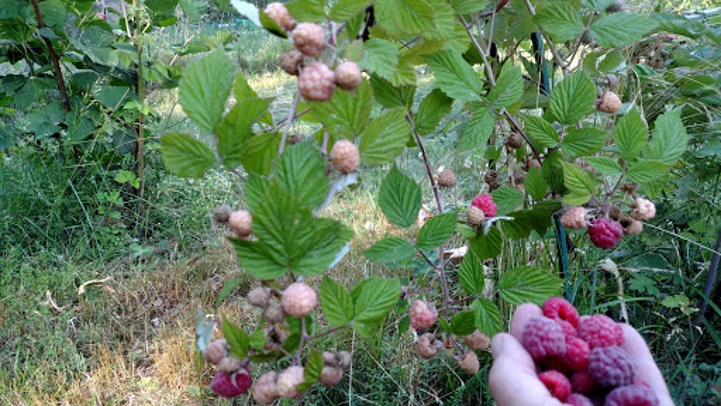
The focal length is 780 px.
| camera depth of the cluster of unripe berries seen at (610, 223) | 47.2 centimetres |
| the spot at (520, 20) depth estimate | 59.0 centimetres |
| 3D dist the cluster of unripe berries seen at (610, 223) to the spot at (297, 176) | 22.3 centimetres |
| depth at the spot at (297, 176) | 34.3 centimetres |
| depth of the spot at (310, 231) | 32.5 centimetres |
